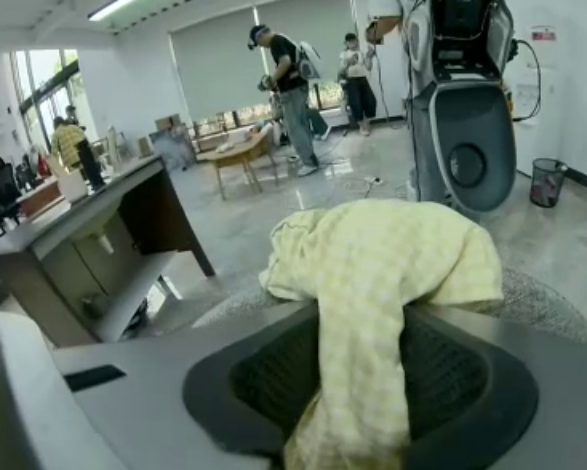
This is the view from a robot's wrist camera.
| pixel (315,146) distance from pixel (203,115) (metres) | 2.4 |
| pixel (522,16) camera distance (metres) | 0.7 |
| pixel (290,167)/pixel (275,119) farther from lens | pixel (275,119) |
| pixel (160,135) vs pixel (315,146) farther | pixel (160,135) |
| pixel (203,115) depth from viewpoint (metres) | 4.2 |
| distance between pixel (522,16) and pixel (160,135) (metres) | 5.0 |
